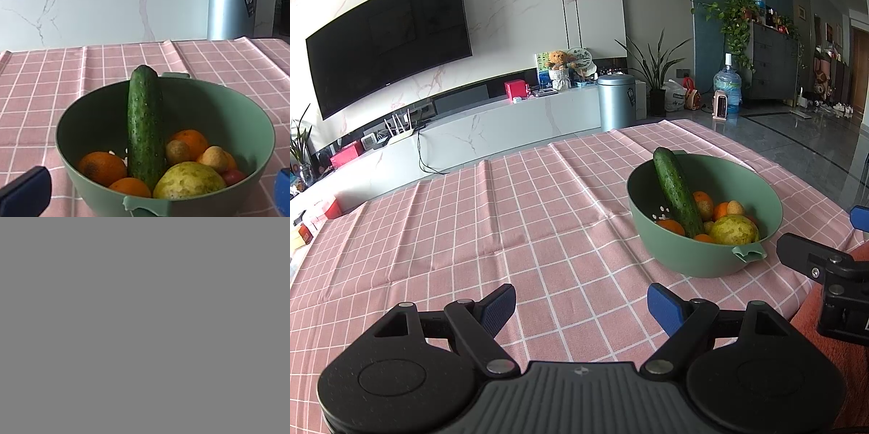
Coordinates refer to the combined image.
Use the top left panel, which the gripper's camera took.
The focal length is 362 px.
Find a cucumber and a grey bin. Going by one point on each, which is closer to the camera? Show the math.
Cucumber: at (145, 127), depth ≈ 34.2 cm
Grey bin: at (233, 6), depth ≈ 169.4 cm
Depths: 34.2 < 169.4
Closer: cucumber
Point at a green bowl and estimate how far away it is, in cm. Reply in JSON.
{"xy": [93, 194], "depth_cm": 25.3}
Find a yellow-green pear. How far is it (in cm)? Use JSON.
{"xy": [188, 180], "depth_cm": 27.4}
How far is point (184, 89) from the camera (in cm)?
40.2
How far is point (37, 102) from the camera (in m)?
0.516
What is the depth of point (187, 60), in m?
0.668
